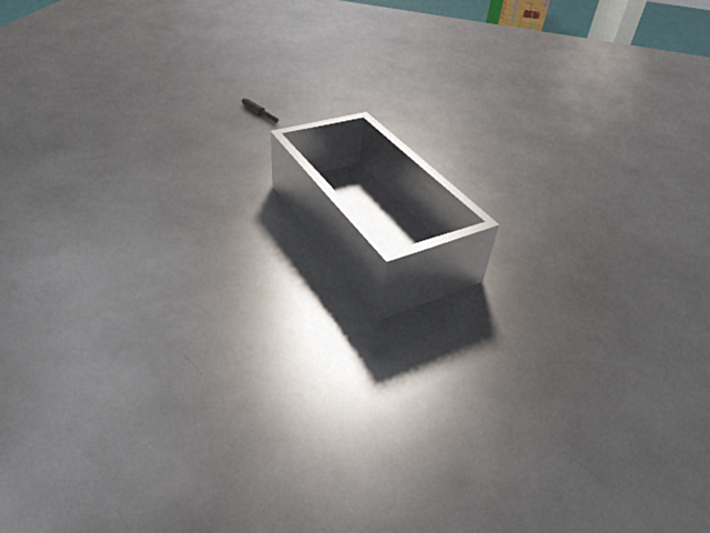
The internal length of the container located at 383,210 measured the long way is 0.198 meters.
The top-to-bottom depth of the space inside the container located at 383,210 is 0.055 meters.
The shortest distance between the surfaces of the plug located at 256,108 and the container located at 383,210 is 0.119 meters.
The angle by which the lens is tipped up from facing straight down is 49 degrees.
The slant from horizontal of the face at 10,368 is 0 degrees.
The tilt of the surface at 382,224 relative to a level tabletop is 0 degrees.
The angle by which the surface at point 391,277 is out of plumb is 0 degrees.
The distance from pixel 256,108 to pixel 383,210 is 0.249 meters.
